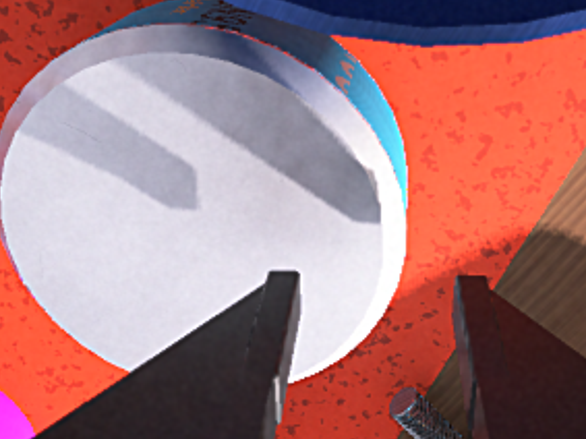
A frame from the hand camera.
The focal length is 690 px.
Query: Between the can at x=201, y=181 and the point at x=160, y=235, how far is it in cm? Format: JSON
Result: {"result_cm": 1.6}
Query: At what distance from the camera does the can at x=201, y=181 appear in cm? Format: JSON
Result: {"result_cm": 13.4}
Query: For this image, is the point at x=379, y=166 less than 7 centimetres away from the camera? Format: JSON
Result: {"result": false}
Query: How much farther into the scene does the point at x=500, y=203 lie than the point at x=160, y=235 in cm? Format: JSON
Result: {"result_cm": 2.3}
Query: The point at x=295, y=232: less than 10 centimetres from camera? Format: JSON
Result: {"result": false}
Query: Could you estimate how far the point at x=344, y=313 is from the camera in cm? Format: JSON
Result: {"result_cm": 14.4}
